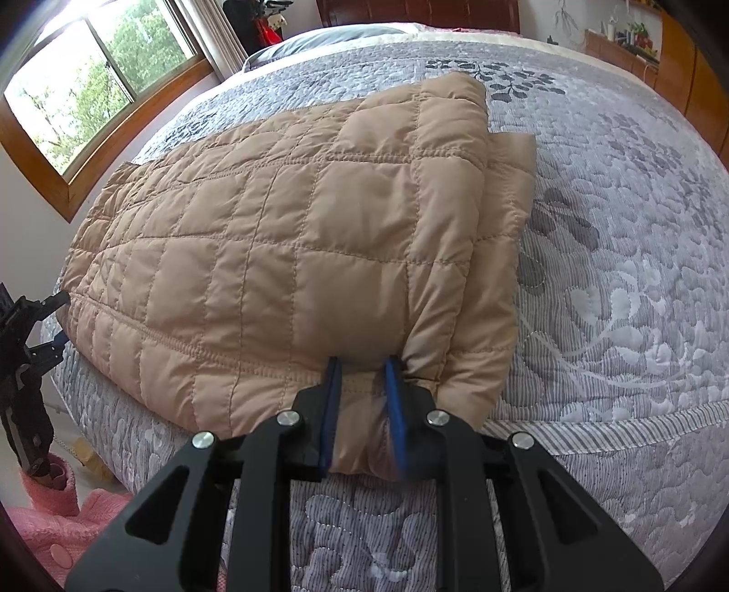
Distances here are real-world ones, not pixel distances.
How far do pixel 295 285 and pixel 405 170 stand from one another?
0.238 ft

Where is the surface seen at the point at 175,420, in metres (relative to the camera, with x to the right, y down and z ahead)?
(-0.109, 0.070, 0.123)

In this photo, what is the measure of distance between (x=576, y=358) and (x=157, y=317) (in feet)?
0.770

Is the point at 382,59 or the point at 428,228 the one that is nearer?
the point at 428,228

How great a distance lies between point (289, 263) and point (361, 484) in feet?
0.359

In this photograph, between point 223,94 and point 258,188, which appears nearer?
point 258,188

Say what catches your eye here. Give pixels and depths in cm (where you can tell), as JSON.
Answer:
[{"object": "tan quilted jacket", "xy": [282, 237], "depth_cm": 12.0}, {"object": "bed", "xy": [615, 282]}]

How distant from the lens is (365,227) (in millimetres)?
114

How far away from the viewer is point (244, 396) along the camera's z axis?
0.111 m

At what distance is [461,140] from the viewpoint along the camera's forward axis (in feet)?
0.371

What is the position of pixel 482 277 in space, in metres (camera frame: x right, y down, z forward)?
(0.049, -0.009, 0.108)

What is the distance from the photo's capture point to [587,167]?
15.7 cm

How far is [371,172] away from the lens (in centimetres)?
12.3

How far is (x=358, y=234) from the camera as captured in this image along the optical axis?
0.114 metres

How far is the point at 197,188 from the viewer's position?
16.2 cm

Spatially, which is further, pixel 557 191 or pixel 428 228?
pixel 557 191

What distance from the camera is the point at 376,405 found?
0.104 meters

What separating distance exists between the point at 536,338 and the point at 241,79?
2.868ft
